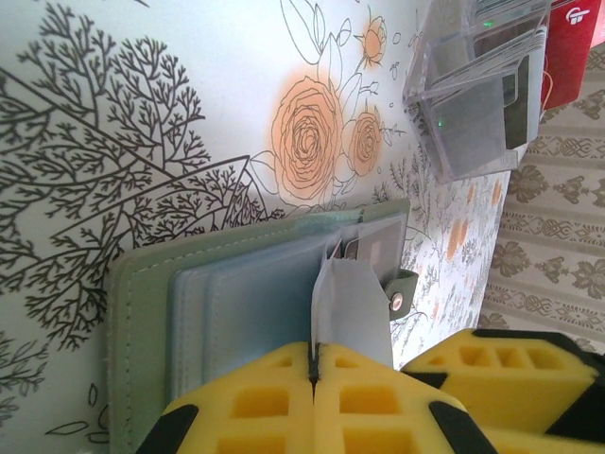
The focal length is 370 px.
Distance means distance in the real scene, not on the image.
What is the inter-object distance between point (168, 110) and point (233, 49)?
2.4cm

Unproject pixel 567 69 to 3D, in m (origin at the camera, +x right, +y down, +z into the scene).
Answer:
(0.146, -0.088, 0.203)

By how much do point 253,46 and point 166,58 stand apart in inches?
1.03

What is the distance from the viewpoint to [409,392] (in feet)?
0.218

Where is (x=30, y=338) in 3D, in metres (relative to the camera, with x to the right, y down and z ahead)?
(-0.048, 0.019, 0.063)

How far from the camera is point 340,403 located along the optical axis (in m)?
0.065

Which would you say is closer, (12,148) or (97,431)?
(12,148)

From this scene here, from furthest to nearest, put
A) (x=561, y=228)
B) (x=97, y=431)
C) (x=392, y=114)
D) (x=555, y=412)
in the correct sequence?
1. (x=561, y=228)
2. (x=392, y=114)
3. (x=555, y=412)
4. (x=97, y=431)

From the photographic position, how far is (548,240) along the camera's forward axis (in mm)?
640

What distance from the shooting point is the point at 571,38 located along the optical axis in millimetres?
182

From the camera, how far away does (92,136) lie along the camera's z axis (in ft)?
0.214

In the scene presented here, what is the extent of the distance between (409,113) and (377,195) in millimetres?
48

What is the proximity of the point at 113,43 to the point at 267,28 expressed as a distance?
4.3 cm

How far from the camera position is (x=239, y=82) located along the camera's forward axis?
91mm

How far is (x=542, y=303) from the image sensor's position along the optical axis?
2.129 ft

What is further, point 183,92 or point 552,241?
point 552,241

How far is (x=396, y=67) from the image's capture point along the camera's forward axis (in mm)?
164

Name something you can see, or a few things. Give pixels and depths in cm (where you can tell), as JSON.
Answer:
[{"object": "grey-green card holder", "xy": [142, 293], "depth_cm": 7.5}, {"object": "clear box", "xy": [473, 95]}]
